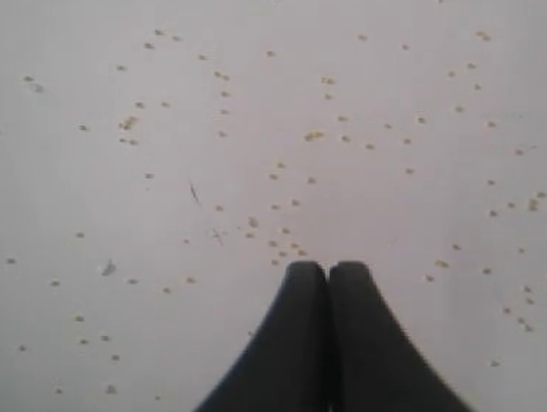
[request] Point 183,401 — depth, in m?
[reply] Its depth is about 0.236 meters.
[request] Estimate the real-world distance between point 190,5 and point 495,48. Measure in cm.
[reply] Somewhere around 9.6 centimeters.
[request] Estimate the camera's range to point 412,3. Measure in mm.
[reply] Looks like 214 millimeters.
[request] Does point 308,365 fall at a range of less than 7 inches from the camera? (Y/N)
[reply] Y.
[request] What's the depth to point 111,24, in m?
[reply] It's roughly 0.227 meters from the lens.
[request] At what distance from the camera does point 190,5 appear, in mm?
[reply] Approximately 223 millimeters.
